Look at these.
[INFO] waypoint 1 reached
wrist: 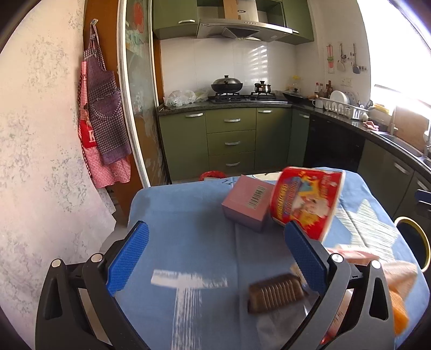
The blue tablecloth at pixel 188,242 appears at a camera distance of 0.275 m.
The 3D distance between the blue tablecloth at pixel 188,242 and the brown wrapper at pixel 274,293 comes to 0.178 m.
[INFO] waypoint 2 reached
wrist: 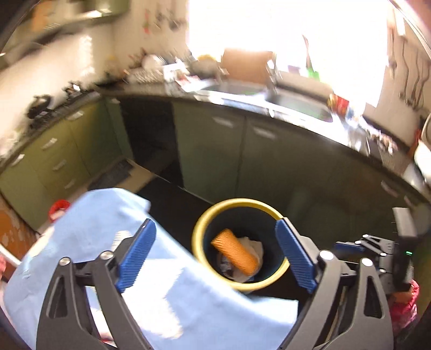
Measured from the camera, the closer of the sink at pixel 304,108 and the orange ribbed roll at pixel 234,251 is the orange ribbed roll.
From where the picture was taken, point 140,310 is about 0.189 m away.
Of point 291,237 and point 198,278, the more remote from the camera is point 198,278.
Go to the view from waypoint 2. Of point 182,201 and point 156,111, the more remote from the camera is point 182,201.
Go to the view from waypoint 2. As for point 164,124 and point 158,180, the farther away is point 158,180.
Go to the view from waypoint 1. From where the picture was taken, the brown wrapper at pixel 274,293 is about 0.134 m away.
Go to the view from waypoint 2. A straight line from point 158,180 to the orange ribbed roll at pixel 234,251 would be 1.114 m long.
